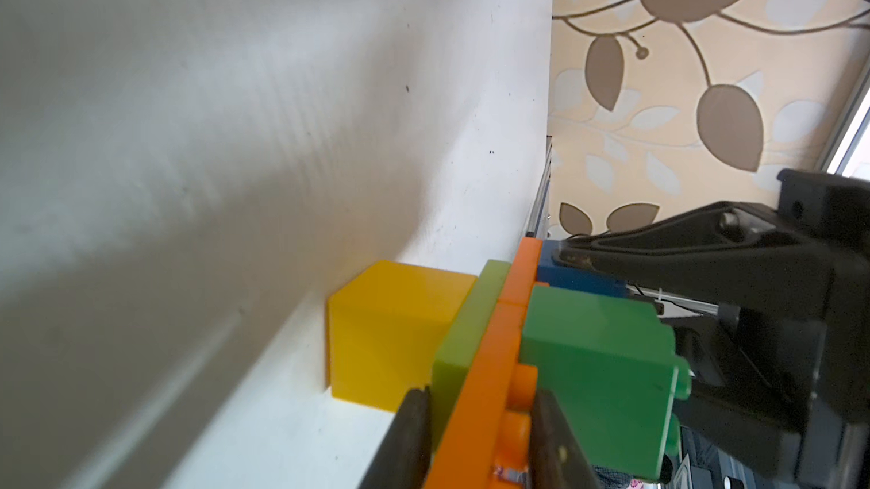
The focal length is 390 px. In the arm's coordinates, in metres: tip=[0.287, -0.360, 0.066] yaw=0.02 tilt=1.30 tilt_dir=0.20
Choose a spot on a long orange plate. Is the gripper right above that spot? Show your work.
Long orange plate: pixel (484, 385)
Where the gripper would land: (304, 367)
Offset right in the picture ≈ -0.010 m, after correcting for the viewing angle (in raw pixels, the point is right of the landing spot)
Offset up in the picture ≈ 0.017 m, after correcting for the viewing angle (in raw pixels, the point is below the landing spot)
Picture right, in the arm's axes = (cos(yaw), sin(yaw)) = (cos(0.02), sin(0.02)) = (1.000, 0.020)
Picture up, in the arm's axes = (-sin(yaw), cos(yaw)) = (-0.020, 1.000)
Move = offset right · picture right + offset up · picture up = -0.010 · (1.000, 0.020) + 0.017 · (-0.020, 1.000) = (-0.010, 0.017) m
New position = tip + move = (0.287, -0.360) + (-0.010, 0.017) = (0.277, -0.343) m
Distance to move = √((-0.010)² + 0.017²) = 0.01972 m
Lined up (within 0.02 m)? 0.01972 < 0.02, so yes
